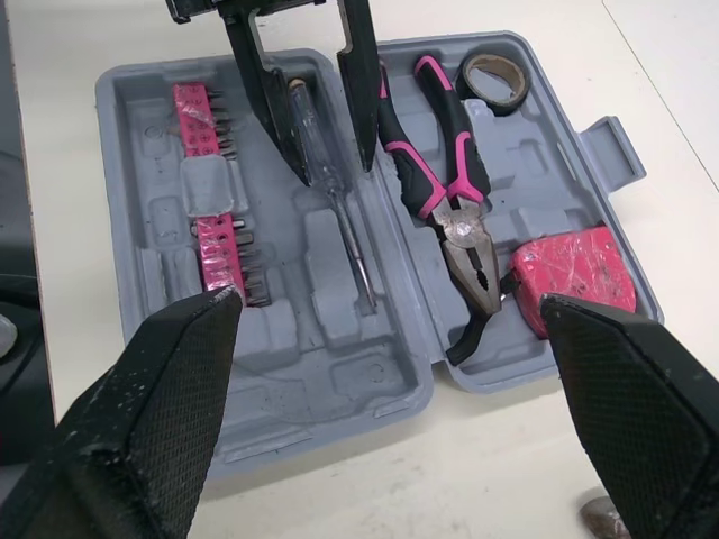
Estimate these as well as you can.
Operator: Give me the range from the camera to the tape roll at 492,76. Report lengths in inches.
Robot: 10.6
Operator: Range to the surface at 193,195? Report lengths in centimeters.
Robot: 20.5
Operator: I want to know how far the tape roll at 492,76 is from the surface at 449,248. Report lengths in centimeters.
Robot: 12.5
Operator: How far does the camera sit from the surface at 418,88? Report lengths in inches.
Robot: 10.1
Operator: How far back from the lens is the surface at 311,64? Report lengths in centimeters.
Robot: 23.7
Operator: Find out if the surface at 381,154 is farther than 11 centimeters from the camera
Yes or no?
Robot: yes
